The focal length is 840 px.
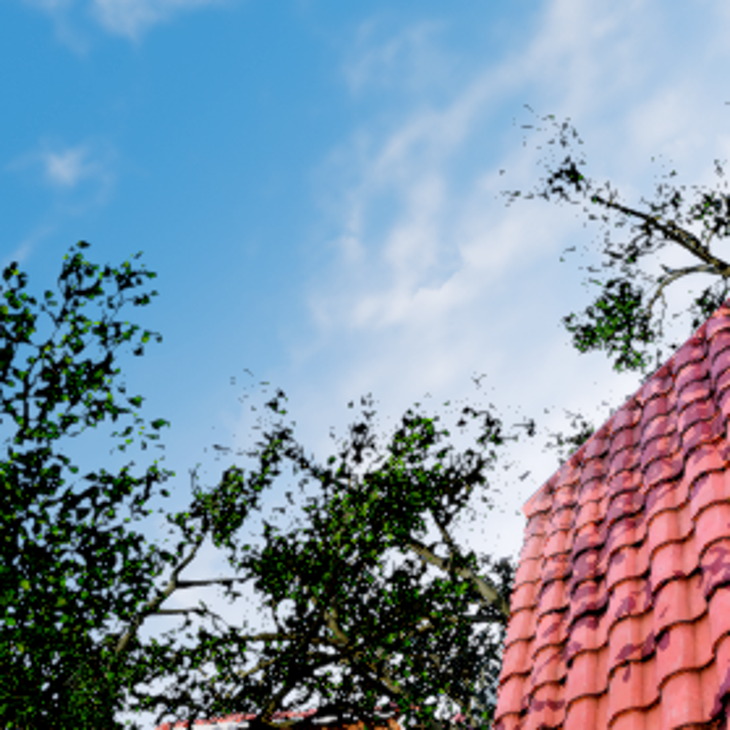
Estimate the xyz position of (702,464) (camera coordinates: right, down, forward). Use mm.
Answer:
(3007, 871, 7824)

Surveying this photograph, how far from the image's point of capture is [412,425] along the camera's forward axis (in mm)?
16493

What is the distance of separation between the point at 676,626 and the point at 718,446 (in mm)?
2027

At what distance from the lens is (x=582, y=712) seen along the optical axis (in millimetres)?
7082

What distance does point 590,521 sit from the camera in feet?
30.5

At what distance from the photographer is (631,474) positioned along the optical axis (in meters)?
9.26

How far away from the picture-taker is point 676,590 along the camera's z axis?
6993 mm

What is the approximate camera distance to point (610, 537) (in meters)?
8.58

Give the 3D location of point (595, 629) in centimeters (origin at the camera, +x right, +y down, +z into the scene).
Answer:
(204, 236, 786)

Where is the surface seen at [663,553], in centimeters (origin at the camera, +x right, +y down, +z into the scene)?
(253, 160, 749)

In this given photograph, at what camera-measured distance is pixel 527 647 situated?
892 cm

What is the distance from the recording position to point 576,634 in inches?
312

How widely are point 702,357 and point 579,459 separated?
222cm

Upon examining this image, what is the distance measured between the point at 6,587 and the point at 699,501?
7.15 metres

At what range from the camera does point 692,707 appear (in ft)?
19.5

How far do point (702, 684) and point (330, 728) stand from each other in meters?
17.1
